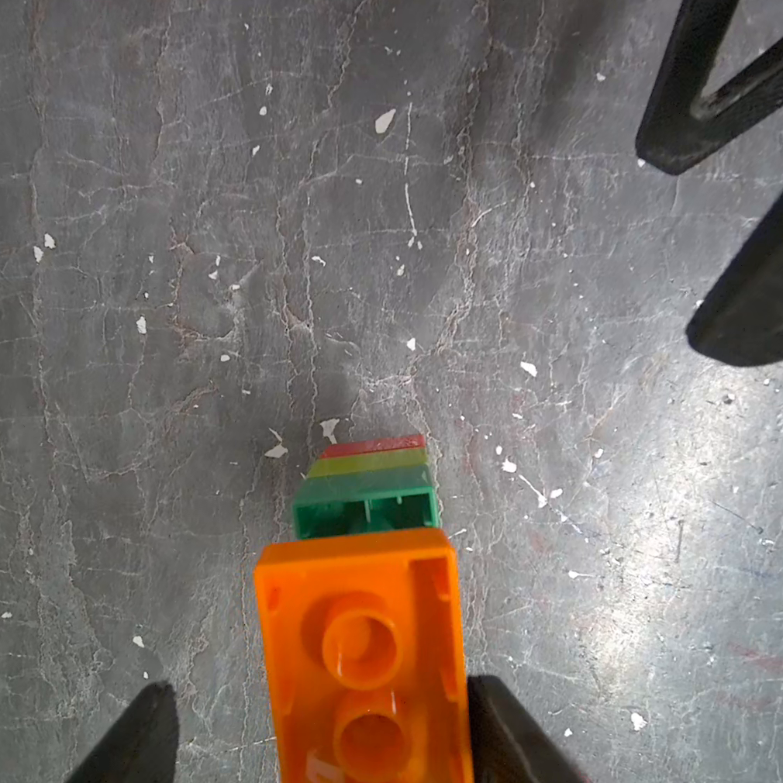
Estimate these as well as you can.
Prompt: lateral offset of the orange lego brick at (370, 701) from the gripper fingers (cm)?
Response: Right: 0.8 cm.

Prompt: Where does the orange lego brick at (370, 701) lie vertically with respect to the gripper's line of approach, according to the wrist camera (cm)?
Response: Up: 1.3 cm.

